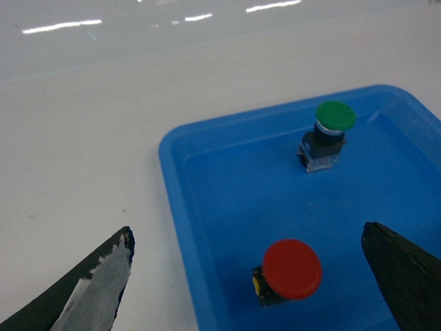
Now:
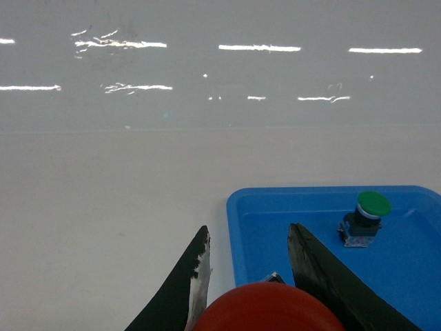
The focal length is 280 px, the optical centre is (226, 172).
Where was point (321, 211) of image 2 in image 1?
[276, 135]
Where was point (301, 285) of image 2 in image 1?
on the gripper
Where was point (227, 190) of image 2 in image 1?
[161, 132]
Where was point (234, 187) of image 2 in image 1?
[170, 127]
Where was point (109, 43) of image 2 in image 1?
out of view
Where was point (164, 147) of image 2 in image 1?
[73, 91]
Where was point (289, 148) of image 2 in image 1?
[231, 65]
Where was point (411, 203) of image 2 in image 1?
[375, 105]
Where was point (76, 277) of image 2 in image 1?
out of view
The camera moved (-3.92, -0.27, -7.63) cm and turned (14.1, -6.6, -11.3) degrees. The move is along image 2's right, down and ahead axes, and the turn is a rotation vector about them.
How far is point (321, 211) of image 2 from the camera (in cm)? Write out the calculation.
In image 1: (276, 135)
Lens distortion: small
Without the rotation = (276, 135) rotated by (-14.1, 6.6, 11.3) degrees = (310, 218)
Disparity in x = 310 - 321 = -11 px
Pixels from centre = 310 - 226 = 84 px
Depth = (focal length * move right - pixels from centre * move ahead) / disparity = (280 * (-3.92) - 84 * (-7.63)) / (-11) = (-1097.6 - (-640.92)) / (-11) = -456.68 / (-11) = 41.5 cm
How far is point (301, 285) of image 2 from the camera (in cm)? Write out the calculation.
In image 1: it moves with the camera, so can't triangulate
Depth: about 8.6 cm
